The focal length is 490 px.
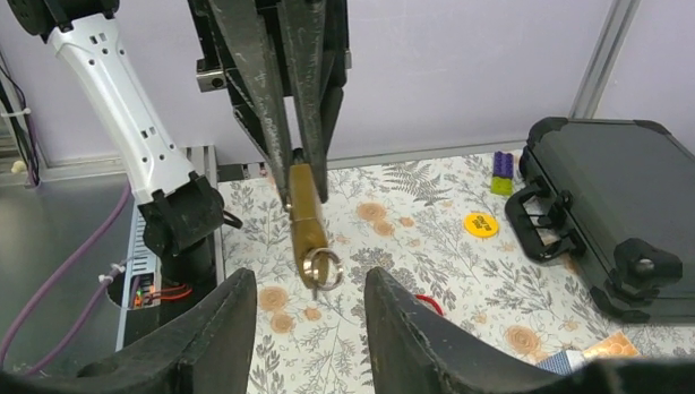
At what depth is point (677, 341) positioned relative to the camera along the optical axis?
1.957ft

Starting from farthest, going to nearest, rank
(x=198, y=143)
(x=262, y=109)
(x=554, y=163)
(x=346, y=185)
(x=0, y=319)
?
(x=198, y=143), (x=346, y=185), (x=554, y=163), (x=0, y=319), (x=262, y=109)

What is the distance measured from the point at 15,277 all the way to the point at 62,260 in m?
0.060

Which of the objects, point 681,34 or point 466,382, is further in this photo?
point 681,34

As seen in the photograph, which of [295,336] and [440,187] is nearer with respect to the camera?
[295,336]

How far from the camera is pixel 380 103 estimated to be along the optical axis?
2.977 feet

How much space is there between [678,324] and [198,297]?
1.921 feet

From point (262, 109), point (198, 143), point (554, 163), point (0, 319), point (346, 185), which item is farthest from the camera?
point (198, 143)

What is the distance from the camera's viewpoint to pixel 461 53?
88.3cm

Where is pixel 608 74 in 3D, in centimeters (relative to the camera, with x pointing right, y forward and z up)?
(48.2, 95.2, 22.8)

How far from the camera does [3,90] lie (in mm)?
693

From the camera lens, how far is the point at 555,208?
71.1 cm

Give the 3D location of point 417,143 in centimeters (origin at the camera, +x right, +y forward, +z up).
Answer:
(13.4, 98.5, 10.5)

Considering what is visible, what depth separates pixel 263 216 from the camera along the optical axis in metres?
0.729

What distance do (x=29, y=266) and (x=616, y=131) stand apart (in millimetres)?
868

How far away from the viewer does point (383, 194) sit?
0.787 meters

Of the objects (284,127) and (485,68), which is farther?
(485,68)

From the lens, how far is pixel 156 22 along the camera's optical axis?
718 millimetres

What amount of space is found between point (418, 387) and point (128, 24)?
2.537 ft

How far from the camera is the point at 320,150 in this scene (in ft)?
0.664

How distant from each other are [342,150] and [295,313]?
432 mm

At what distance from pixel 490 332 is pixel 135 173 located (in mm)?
445

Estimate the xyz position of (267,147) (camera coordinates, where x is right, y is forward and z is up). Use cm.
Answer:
(-3.4, 20.3, 2.0)
